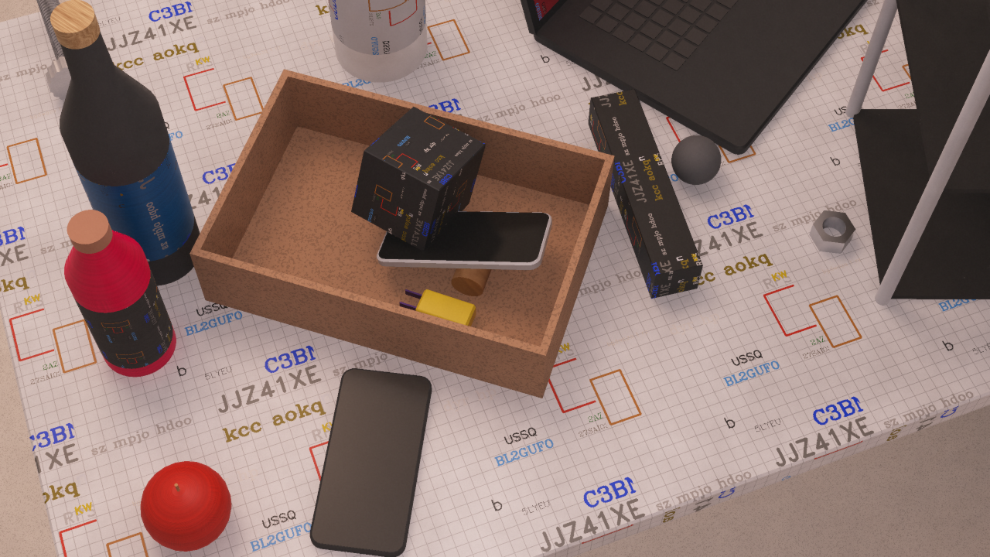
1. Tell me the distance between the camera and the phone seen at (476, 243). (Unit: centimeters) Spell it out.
One hundred nineteen centimetres.
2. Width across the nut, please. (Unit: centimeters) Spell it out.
Three centimetres.
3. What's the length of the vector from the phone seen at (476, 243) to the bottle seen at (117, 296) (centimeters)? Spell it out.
Thirty centimetres.
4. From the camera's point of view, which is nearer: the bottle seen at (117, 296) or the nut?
The bottle.
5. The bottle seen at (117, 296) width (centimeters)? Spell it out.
Six centimetres.
